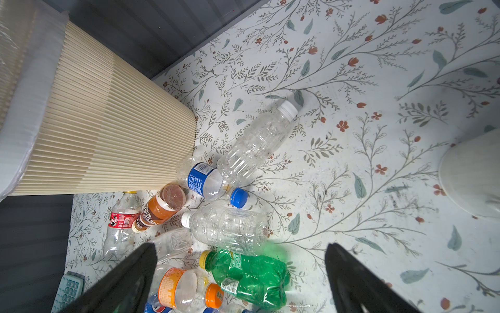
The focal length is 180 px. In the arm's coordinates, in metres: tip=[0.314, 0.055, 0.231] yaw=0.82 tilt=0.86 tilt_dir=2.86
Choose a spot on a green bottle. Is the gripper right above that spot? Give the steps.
Green bottle: at (254, 278)
Going straight down, the gripper lands at: (302, 221)
Gap right in the picture ~ -0.070 m
Gap up in the picture ~ -0.073 m
Picture right, in the arm's axes = (cos(yaw), sin(yaw)) = (cos(0.82), sin(0.82)) = (0.682, 0.731)
Picture up, in the arm's axes = (-sin(yaw), cos(yaw)) = (-0.731, 0.682)
Move = gap right * picture right + gap up * picture up = -0.070 * (0.682, 0.731) + (-0.073) * (-0.731, 0.682) = (0.006, -0.101) m
Target = tip + move = (0.314, 0.055) + (0.006, -0.101) = (0.320, -0.046) m
Length of the move = sqrt(0.006**2 + (-0.101)**2) = 0.101 m
Lined up (within 0.02 m)? 0.101 >= 0.02, so no
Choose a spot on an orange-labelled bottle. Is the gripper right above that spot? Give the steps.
Orange-labelled bottle: at (167, 202)
Going straight down, the gripper lands at: (302, 221)
Gap right in the picture ~ -0.246 m
Gap up in the picture ~ 0.030 m
Picture right, in the arm's axes = (cos(yaw), sin(yaw)) = (cos(0.82), sin(0.82)) = (0.682, 0.731)
Picture up, in the arm's axes = (-sin(yaw), cos(yaw)) = (-0.731, 0.682)
Move = gap right * picture right + gap up * picture up = -0.246 * (0.682, 0.731) + 0.030 * (-0.731, 0.682) = (-0.190, -0.159) m
Target = tip + move = (0.314, 0.055) + (-0.190, -0.159) = (0.124, -0.104) m
Length of the move = sqrt((-0.190)**2 + (-0.159)**2) = 0.248 m
Lined up (within 0.02 m)? 0.248 >= 0.02, so no
